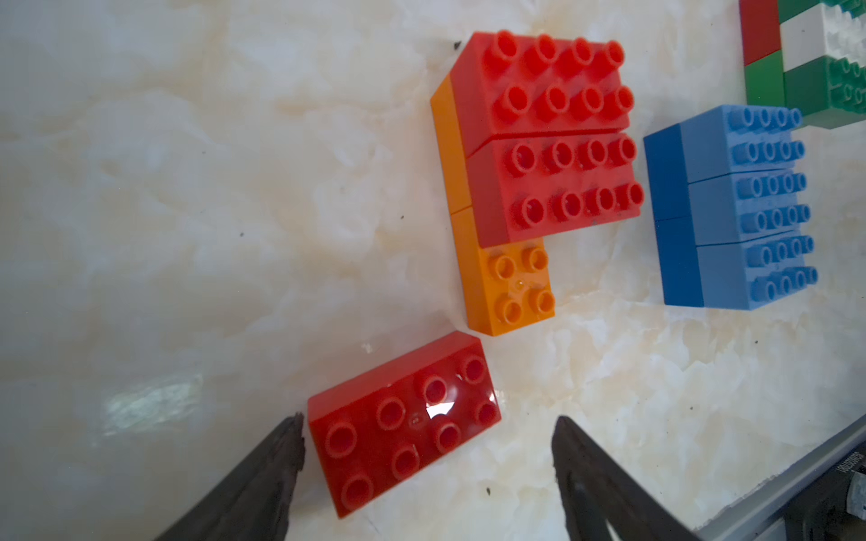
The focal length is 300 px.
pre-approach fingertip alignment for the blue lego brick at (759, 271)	right 161 mm, up 18 mm
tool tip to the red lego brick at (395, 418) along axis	6 mm
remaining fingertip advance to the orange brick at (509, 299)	34 mm
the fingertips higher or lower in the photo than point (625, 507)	higher
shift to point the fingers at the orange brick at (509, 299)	right 30 mm, up 25 mm
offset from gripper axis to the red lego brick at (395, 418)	left 11 mm, up 0 mm
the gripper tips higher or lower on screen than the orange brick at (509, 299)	lower
